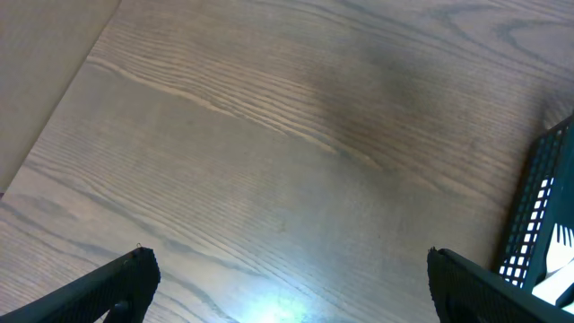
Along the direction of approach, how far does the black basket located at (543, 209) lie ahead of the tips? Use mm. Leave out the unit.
164
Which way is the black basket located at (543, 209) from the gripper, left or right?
right
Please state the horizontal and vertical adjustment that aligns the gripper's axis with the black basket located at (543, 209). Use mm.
right by 250, down by 94
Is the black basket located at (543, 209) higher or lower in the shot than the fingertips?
higher
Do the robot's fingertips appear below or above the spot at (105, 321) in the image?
above
